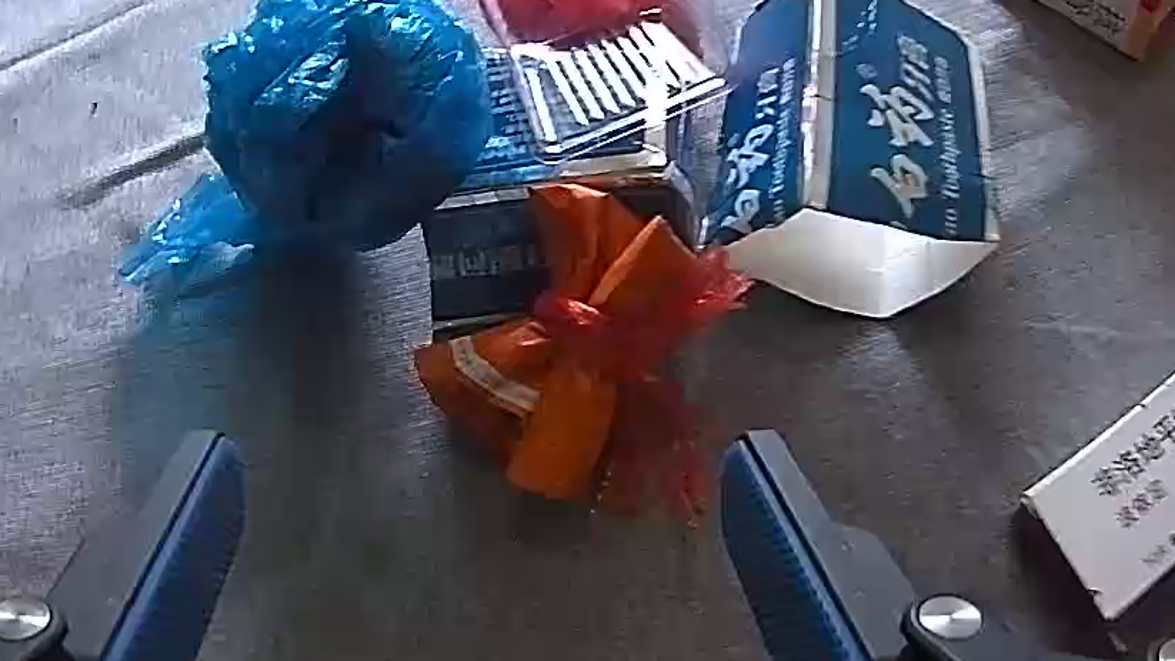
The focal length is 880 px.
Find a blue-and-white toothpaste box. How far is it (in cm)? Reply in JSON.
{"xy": [853, 196], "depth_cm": 19.0}
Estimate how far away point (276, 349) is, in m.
0.251
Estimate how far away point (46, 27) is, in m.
0.401
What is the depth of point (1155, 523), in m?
0.145
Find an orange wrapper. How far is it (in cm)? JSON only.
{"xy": [567, 396], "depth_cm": 19.4}
